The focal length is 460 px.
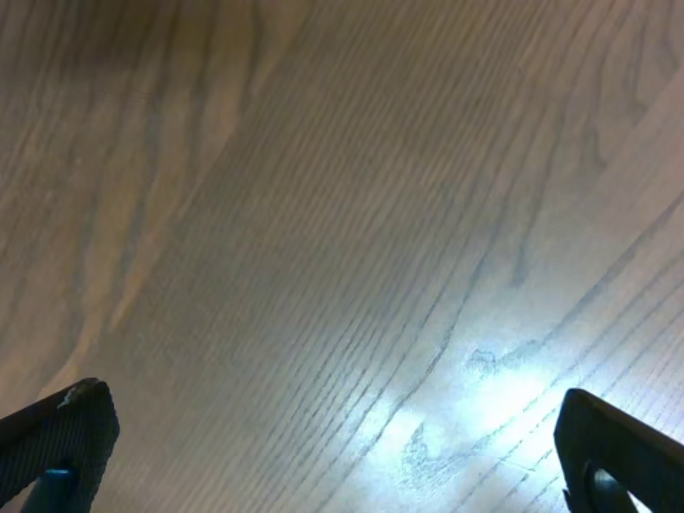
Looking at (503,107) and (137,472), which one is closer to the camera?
(503,107)

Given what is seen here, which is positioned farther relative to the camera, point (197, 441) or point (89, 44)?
point (197, 441)

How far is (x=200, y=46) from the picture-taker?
232 mm

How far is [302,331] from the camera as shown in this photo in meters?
0.26

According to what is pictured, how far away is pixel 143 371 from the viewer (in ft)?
0.84

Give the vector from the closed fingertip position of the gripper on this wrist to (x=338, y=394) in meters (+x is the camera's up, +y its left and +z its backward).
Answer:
(-0.045, -0.001, -0.171)

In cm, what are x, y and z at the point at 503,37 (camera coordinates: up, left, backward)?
(11.3, -8.3, -23.9)

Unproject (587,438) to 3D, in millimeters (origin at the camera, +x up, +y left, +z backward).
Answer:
(-33, -45, -85)

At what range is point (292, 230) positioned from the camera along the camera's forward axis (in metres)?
0.25

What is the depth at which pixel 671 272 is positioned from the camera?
26.5cm

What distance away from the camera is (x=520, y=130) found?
0.25m

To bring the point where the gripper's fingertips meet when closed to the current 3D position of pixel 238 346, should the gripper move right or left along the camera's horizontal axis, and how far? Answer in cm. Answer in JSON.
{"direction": "left", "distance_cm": 5.5}

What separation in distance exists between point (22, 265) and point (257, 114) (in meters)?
0.15

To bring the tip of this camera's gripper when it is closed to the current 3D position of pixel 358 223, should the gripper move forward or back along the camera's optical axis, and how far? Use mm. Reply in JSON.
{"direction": "forward", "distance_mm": 156}

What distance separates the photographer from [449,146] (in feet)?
0.81

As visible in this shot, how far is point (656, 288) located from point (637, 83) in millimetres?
114

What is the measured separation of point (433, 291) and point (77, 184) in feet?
0.66

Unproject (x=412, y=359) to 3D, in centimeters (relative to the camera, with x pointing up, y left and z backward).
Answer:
(-5.9, -4.0, -26.5)

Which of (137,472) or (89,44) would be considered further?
(137,472)

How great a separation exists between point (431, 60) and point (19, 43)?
0.21 metres

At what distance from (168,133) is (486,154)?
0.17m

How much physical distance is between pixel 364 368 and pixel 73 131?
20.1 cm

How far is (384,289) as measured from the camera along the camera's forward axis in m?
0.26

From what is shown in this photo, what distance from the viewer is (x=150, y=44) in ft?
0.76

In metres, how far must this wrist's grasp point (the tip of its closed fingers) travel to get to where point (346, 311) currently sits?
0.16
